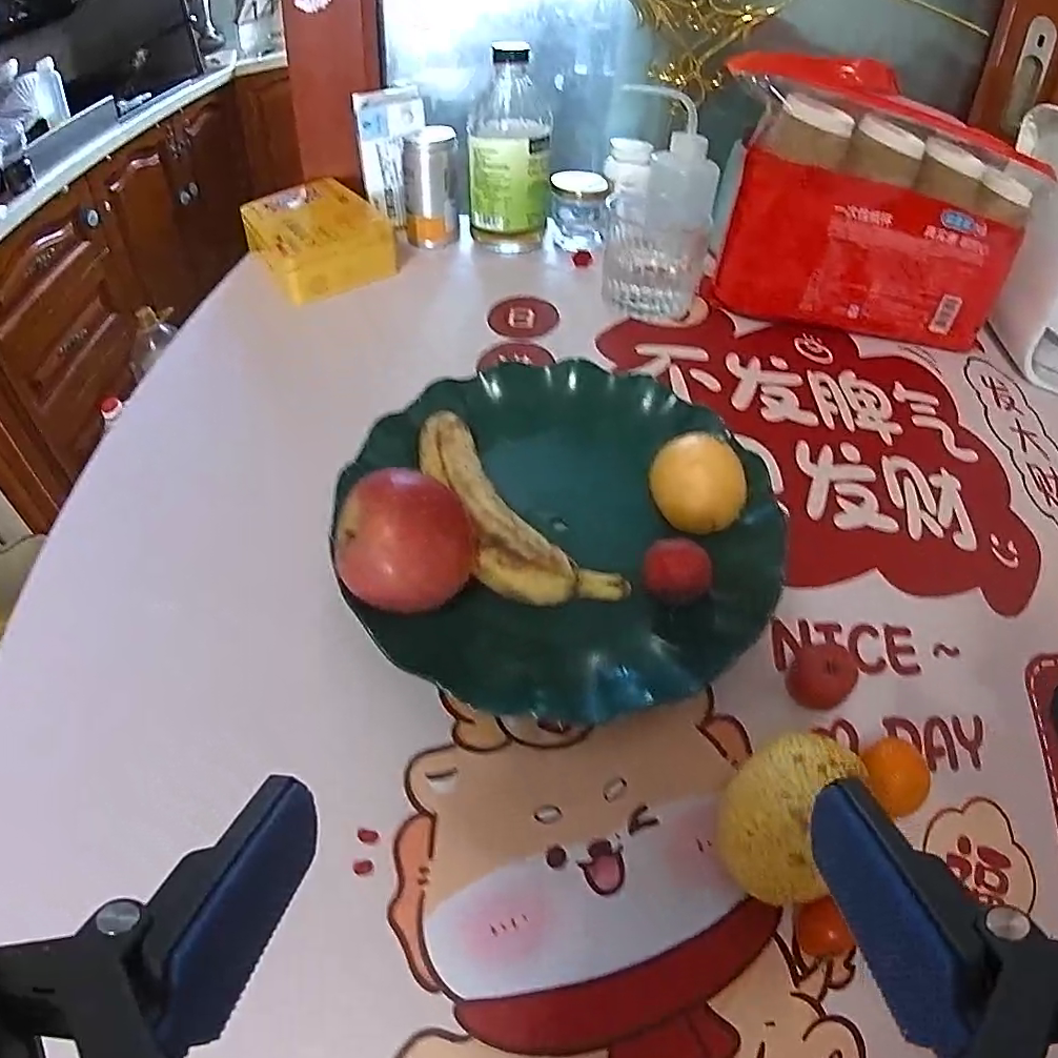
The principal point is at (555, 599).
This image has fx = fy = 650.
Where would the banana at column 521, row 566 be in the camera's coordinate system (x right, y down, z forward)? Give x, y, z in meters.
[-0.016, -0.019, 0.297]
